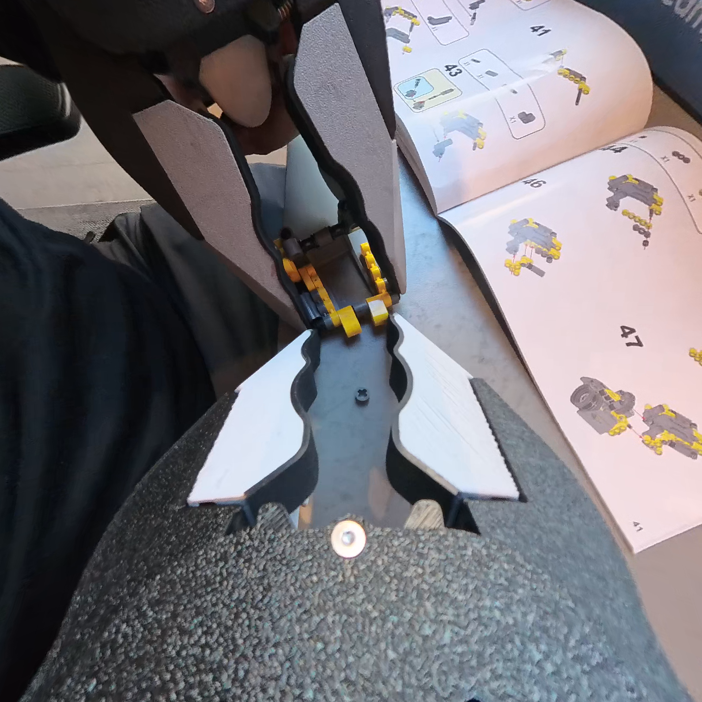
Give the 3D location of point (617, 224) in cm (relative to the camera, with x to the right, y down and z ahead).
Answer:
(13.1, -6.2, 14.5)

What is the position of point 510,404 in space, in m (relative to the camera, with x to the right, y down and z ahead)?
(0.078, 0.026, 0.143)

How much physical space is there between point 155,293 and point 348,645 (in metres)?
0.27

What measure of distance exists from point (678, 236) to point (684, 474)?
4.40 inches

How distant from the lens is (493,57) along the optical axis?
17.2cm

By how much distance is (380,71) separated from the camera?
0.10 m

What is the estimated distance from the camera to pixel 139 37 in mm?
83

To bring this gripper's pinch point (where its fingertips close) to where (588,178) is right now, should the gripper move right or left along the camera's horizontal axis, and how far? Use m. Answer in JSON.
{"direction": "right", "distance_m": 0.122}

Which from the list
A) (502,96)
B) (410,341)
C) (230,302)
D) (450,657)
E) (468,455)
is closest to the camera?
(450,657)

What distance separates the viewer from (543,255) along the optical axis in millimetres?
145

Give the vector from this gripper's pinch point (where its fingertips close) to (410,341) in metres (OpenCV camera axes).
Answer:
(0.023, 0.010, -0.038)

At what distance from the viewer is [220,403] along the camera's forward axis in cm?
8.6

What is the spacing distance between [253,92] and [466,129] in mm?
112

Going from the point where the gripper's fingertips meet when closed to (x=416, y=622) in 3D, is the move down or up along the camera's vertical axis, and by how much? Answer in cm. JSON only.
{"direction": "down", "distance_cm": 5.3}

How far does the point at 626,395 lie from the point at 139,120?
0.22 meters

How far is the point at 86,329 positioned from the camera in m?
0.16

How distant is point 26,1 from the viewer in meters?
0.08

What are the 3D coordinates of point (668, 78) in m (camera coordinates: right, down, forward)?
(0.180, -0.155, 0.168)

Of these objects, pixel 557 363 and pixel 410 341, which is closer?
pixel 410 341

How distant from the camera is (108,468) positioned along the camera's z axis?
154 millimetres

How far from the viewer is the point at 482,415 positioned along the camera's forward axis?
0.271 ft

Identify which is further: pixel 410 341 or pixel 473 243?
pixel 473 243

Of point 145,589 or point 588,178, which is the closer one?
point 145,589

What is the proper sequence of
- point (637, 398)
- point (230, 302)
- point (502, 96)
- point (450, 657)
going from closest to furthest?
point (450, 657)
point (637, 398)
point (502, 96)
point (230, 302)

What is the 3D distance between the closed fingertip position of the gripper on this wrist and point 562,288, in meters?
0.10

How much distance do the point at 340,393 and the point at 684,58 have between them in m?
0.26

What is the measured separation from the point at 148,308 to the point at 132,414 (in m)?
0.08
